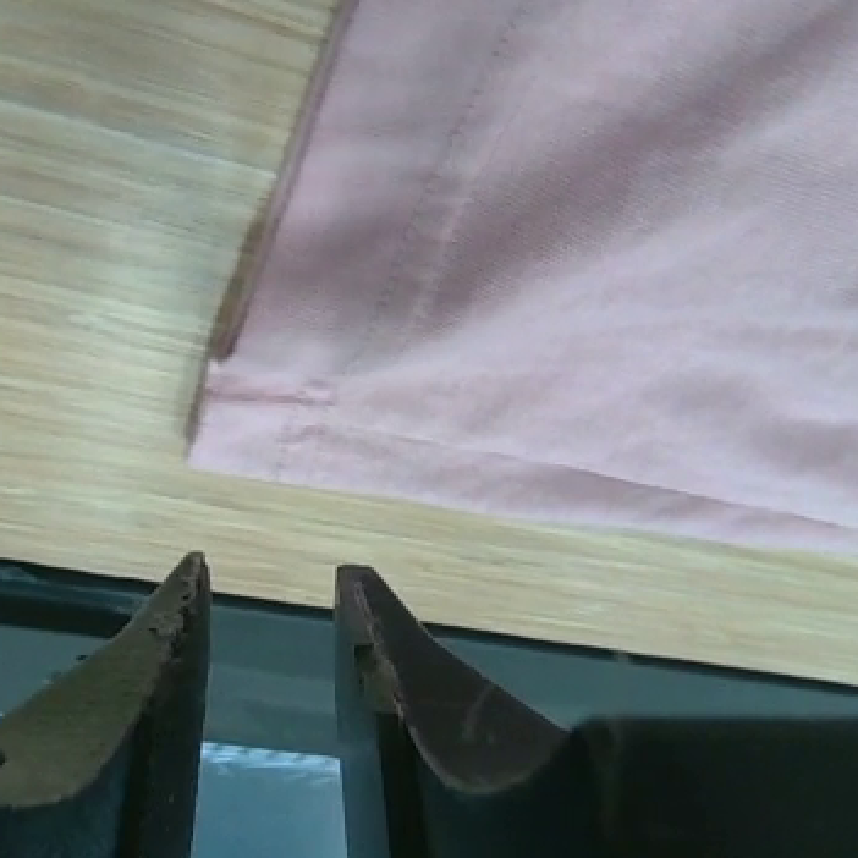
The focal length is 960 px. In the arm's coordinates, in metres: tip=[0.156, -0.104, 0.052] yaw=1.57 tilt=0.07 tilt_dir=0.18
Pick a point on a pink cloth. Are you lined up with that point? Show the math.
Pink cloth: at (673, 228)
Where the gripper would land: (274, 350)
Offset right in the image ≈ 0.064 m
Offset up in the image ≈ 0.030 m
Image right, in the arm's axes = (cos(yaw), sin(yaw)) = (cos(1.57), sin(1.57)) = (0.001, 1.000)
Image up, in the arm's axes = (-sin(yaw), cos(yaw)) = (-1.000, 0.001)
Move = offset right × image right + offset up × image up = 0.064 × (0.001, 1.000) + 0.030 × (-1.000, 0.001) = (-0.030, 0.064) m
Target = tip + move = (0.156, -0.104) + (-0.030, 0.064) = (0.126, -0.040) m
Distance to move = √((-0.030)² + 0.064²) = 0.071 m
Lined up (within 0.02 m)? 0.071 ≥ 0.02, so no
